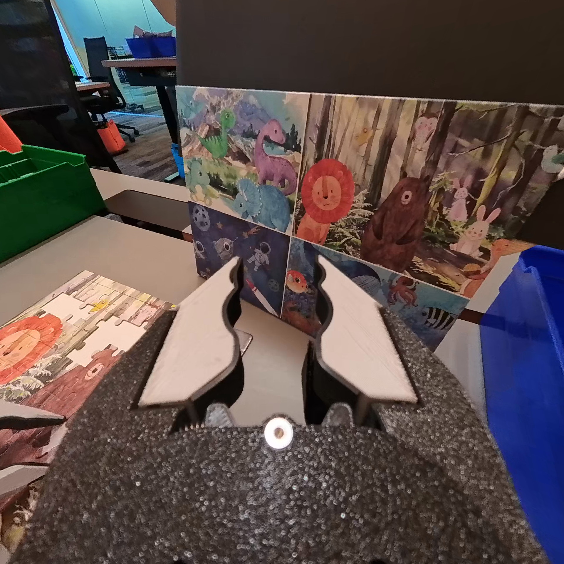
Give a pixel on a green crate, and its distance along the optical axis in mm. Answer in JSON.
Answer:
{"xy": [39, 195], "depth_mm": 402}

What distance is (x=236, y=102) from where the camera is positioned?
0.203m

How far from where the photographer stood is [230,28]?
0.217m

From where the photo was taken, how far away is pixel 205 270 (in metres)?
0.337

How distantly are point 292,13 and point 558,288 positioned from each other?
0.339 meters

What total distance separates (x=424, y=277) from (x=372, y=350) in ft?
0.435

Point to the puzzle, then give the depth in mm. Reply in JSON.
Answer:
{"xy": [76, 329], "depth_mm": 290}

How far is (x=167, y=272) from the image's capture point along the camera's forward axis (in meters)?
0.360

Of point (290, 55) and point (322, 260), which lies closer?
point (322, 260)

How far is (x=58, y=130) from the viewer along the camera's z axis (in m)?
0.848

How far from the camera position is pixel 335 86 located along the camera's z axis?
188 millimetres

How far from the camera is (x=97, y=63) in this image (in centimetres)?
274.8

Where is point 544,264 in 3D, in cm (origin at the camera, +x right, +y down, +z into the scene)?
(24.3, -1.6, 21.9)

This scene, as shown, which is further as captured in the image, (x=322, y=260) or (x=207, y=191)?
(x=207, y=191)

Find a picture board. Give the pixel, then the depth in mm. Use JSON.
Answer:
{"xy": [366, 198], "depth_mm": 179}

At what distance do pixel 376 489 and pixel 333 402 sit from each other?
2.9cm

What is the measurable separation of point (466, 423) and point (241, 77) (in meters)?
0.296

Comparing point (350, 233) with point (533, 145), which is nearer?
point (533, 145)

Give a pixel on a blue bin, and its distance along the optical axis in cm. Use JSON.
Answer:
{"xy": [534, 366], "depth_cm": 16.4}

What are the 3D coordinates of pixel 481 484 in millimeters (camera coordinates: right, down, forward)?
(40, 40, 47)

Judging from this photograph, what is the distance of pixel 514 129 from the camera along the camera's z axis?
0.405 feet
